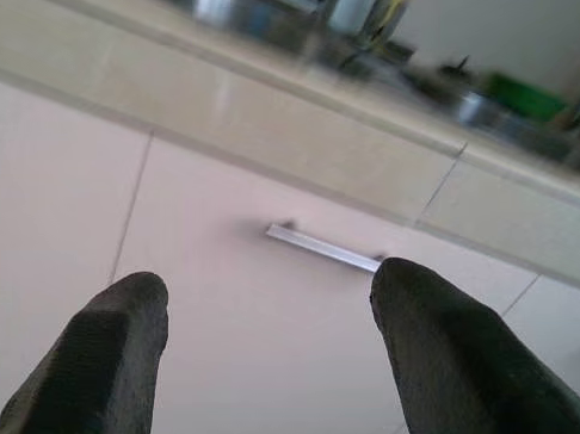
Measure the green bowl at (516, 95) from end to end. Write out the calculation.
Real span: about 12.6 cm
Edge pixels: (488, 83), (556, 113)
Span in pixels = sqrt((556 - 488)^2 + (113 - 83)^2) = 74 px
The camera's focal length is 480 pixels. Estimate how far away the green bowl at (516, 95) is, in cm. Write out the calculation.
Depth = focal length * real span / span in pixels = 480 * 12.6 / 74 = 81.7 cm
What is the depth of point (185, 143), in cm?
39.9
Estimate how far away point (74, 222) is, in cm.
45.3
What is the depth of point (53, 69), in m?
0.370
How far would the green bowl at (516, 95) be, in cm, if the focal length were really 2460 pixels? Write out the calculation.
Depth = focal length * real span / span in pixels = 2460 * 12.6 / 74 = 418.9 cm
